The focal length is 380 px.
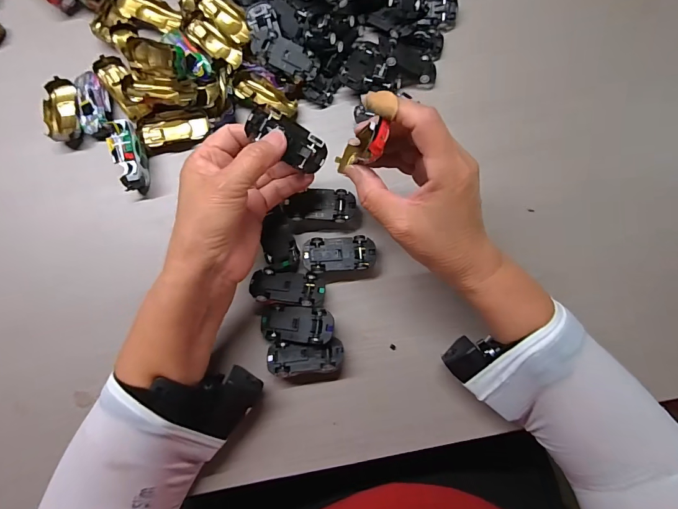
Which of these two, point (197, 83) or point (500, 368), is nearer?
point (500, 368)

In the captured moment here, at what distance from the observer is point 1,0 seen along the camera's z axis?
39.3 centimetres

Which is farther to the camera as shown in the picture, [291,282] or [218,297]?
[291,282]

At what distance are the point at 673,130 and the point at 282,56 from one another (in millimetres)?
688

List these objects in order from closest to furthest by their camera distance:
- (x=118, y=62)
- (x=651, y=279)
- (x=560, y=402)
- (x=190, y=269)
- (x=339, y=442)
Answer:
(x=190, y=269)
(x=560, y=402)
(x=339, y=442)
(x=118, y=62)
(x=651, y=279)

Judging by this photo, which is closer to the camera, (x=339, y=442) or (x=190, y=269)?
(x=190, y=269)

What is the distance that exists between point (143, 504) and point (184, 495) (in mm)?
49

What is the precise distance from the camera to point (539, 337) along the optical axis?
0.269 meters

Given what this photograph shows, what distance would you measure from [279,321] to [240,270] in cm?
6.9

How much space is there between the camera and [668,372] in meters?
0.771

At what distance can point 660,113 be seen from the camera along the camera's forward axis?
666 mm

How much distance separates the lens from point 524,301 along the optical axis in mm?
271

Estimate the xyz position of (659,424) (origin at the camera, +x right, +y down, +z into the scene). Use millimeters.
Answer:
(242, 129, 286)

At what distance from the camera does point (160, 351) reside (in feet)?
0.852

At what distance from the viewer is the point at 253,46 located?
35.2 cm

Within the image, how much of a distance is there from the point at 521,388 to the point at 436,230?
14.1 centimetres

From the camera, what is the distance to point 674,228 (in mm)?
678

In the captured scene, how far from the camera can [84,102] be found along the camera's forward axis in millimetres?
355

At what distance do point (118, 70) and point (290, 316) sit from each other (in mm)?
291

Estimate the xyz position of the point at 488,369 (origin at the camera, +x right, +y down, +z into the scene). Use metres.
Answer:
(0.117, 0.090, 0.297)

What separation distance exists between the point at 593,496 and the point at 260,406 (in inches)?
10.68

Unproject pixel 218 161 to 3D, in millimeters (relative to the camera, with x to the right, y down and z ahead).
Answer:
(-91, -70, 284)

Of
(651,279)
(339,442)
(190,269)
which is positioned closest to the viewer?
(190,269)
